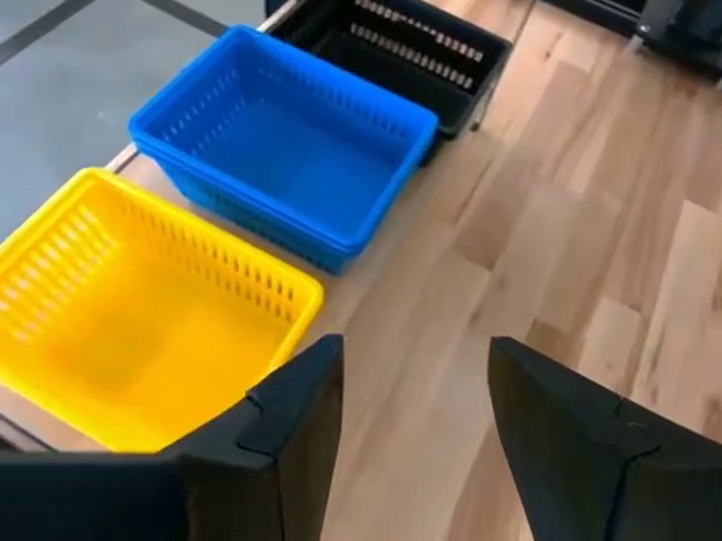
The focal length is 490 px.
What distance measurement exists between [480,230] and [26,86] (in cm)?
180.5

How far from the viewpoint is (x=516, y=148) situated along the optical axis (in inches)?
18.28

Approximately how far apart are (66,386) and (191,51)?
1.766 m

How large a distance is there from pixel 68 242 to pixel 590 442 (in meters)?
0.306

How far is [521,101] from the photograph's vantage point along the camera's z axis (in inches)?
19.49

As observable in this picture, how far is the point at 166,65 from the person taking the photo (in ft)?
5.687

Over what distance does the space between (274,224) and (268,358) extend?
84 millimetres

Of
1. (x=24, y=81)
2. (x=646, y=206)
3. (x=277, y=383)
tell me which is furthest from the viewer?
(x=24, y=81)

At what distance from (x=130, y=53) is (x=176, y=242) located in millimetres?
1775

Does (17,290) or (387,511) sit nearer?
(17,290)

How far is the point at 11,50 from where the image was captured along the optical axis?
1.704 meters

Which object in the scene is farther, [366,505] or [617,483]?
[366,505]

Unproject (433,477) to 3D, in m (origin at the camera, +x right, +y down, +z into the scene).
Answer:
(0.049, 0.138, 0.322)

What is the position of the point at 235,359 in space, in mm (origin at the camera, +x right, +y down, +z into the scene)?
(-78, 56, 306)

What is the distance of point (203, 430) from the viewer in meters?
0.065

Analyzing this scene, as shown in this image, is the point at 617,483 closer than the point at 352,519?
Yes

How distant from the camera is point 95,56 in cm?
172.4

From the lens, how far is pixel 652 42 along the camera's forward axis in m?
0.538

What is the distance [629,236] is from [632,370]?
0.127m

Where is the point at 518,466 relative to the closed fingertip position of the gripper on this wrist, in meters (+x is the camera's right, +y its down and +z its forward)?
(0.014, 0.016, -0.020)

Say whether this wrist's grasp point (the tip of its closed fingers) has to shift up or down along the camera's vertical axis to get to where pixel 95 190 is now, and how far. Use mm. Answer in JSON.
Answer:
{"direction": "up", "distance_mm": 67}

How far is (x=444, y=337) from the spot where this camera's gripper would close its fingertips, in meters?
0.266

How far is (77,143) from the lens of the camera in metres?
1.548

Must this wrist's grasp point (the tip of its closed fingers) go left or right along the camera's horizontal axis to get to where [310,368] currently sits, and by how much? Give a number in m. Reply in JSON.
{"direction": "left", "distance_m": 0.023}

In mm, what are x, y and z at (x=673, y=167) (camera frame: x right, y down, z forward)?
(312, -103, 472)

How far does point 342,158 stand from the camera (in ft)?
1.184

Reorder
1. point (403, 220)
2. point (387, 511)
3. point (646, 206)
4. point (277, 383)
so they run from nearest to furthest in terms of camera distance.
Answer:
point (277, 383) < point (387, 511) < point (403, 220) < point (646, 206)
